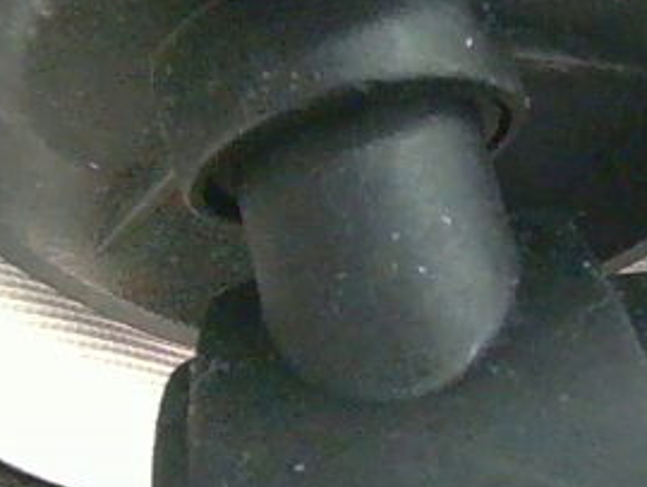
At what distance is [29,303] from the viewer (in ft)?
0.325

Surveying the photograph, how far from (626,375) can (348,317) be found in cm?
1.7

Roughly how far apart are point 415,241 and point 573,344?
0.037 ft

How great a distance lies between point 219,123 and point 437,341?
1.8cm

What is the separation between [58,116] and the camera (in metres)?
0.067

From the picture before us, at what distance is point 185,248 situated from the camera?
7.7 cm

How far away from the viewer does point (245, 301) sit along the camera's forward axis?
63 millimetres

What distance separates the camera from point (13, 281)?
0.098 metres

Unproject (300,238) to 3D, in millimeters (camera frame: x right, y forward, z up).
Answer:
(-1, 55, 0)

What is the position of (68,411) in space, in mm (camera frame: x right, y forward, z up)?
(-27, 108, -18)

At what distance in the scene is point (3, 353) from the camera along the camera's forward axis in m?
0.102

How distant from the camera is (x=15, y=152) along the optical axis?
0.071 meters

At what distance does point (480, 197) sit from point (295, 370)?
0.050ft

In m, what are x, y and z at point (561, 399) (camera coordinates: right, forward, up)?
(0.014, 0.053, -0.009)

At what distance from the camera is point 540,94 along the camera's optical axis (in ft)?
0.223

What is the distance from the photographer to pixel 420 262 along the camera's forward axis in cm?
5.4

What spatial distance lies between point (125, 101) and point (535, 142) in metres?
0.030
